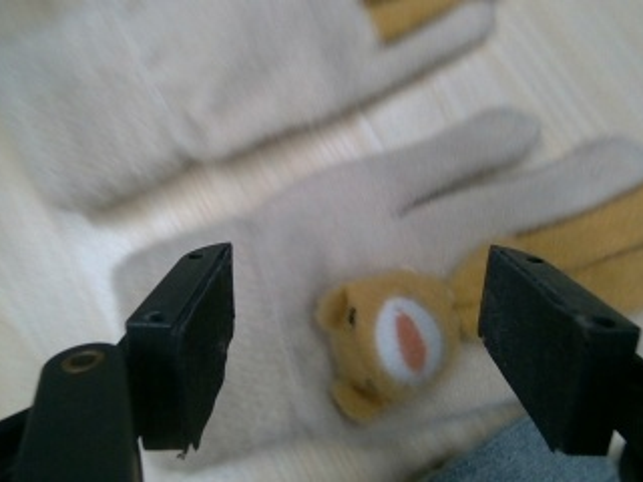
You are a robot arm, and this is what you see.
> The surface at <567, 290> from the surface at <501, 410>, distance (mm)? Just the number.
88
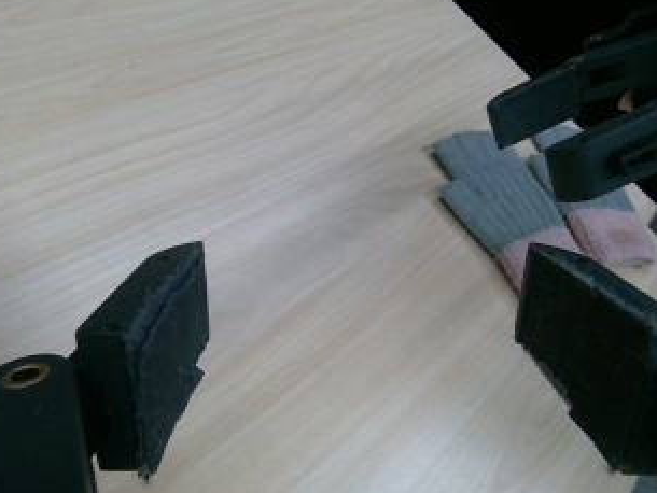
> The surface at <434, 358> from the surface at <552, 319>, distance (mm)? Just the number.
216
